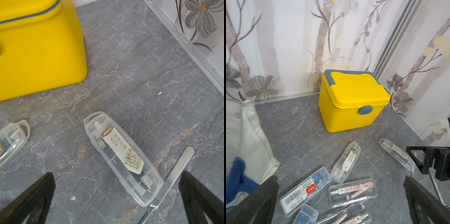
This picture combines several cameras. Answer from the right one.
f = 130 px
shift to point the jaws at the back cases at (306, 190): left 83 millimeters; down 203 millimeters
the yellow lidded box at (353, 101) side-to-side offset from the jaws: right 34 millimeters
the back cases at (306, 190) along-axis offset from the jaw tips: 123 millimeters
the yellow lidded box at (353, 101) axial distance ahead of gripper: 262 millimeters
